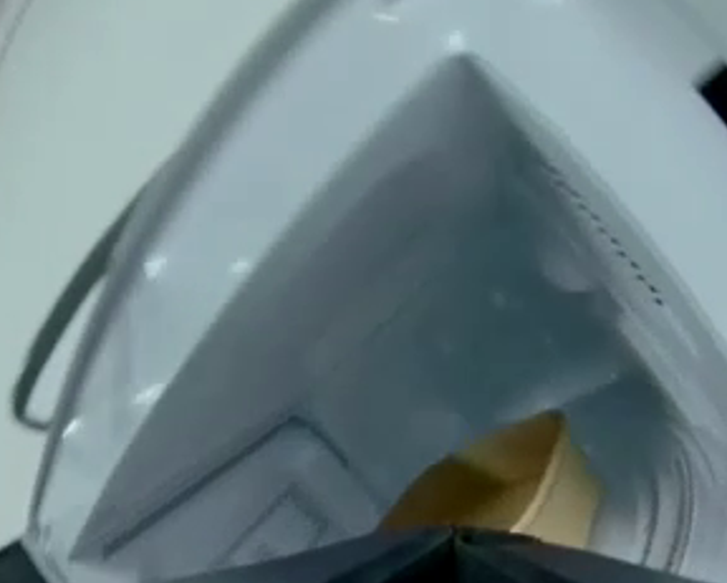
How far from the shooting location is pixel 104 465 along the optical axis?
0.14 meters

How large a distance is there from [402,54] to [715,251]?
0.267 ft

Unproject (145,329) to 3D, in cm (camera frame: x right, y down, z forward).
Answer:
(-6.8, 1.0, 11.5)

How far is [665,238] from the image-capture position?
0.06m

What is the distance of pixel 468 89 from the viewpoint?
0.09m

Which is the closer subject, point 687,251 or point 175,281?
point 687,251

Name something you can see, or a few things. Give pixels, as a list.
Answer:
- food container (503, 478)

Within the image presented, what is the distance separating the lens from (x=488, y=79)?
7.9cm

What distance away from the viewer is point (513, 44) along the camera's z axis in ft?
0.24

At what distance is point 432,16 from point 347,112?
0.03 m

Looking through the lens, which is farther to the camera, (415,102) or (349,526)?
(349,526)

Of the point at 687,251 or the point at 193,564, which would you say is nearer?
the point at 687,251

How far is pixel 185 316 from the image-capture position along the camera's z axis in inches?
4.34

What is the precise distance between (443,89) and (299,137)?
0.04 meters

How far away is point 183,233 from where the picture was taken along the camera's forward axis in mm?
106

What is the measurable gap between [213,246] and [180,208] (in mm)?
15

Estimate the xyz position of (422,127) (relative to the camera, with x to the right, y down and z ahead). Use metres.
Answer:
(0.014, -0.042, 0.094)

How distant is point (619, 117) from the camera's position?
0.07 metres
